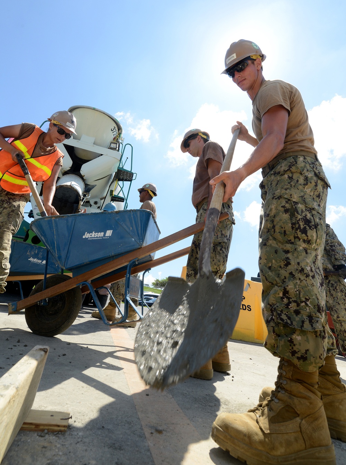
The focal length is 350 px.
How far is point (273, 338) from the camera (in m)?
1.161
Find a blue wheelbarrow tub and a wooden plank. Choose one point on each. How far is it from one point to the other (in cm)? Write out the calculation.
Blue wheelbarrow tub: at (94, 236), depth ~ 219.5 cm
Wooden plank: at (109, 267), depth ~ 204.6 cm
Difference across the image ~ 21.1 cm
Depth difference = 219.5 - 204.6 = 14.9 cm
Straight-line distance = sqrt(difference across the image**2 + depth difference**2) = sqrt(21.1**2 + 14.9**2) = 25.8 cm
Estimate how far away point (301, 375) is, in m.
1.124
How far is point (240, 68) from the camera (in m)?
1.547
